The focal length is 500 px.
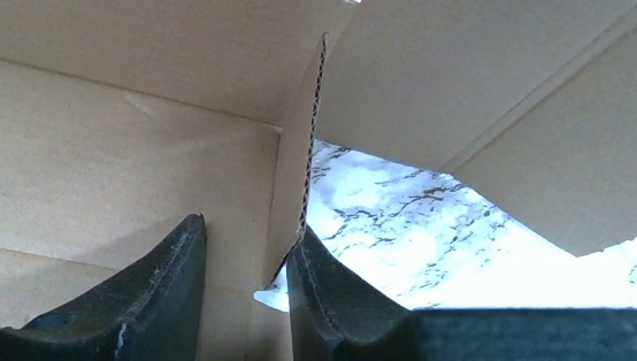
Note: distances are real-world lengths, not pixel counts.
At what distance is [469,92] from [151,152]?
0.322 ft

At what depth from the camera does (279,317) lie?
151 millimetres

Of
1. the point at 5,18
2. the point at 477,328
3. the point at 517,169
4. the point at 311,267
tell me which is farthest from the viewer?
the point at 517,169

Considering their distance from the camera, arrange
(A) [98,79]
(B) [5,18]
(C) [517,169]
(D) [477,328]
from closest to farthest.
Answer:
(D) [477,328] → (B) [5,18] → (A) [98,79] → (C) [517,169]

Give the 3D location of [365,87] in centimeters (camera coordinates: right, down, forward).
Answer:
(1.4, -2.8, 15.1)

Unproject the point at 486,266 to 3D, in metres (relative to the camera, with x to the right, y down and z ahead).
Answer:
(0.060, 0.031, 0.187)

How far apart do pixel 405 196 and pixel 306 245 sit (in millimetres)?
78

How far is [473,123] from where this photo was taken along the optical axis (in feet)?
0.535

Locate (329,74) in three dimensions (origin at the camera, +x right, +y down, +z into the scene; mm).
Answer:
(3, -31, 146)

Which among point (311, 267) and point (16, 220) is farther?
point (16, 220)

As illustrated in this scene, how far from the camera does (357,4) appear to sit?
0.123m

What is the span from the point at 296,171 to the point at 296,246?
2.3 centimetres

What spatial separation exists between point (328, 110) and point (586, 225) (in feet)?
0.338

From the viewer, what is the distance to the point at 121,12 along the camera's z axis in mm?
127

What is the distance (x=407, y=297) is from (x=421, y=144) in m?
0.052

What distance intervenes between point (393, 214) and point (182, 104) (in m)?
0.083

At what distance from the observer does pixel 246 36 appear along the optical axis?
0.134 m

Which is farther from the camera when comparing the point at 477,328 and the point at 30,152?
the point at 30,152

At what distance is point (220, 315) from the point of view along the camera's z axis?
0.145m

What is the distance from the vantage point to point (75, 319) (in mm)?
72

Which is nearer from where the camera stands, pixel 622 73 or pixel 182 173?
pixel 622 73

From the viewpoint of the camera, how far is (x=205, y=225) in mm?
147

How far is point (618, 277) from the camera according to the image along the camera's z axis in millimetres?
209
